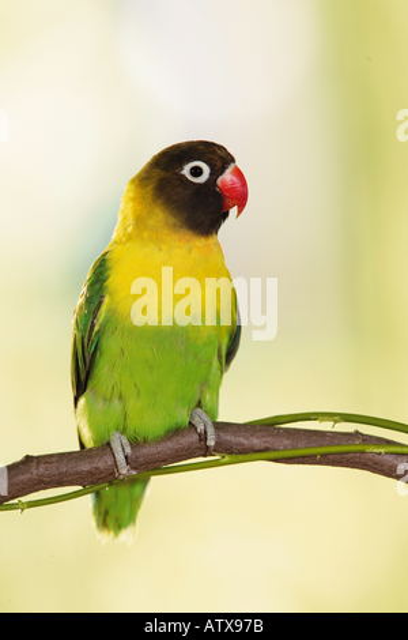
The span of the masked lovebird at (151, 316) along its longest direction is 14.0 centimeters.
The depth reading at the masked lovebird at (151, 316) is 27.4 centimeters.
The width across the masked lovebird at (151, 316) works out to 5.7 centimeters.
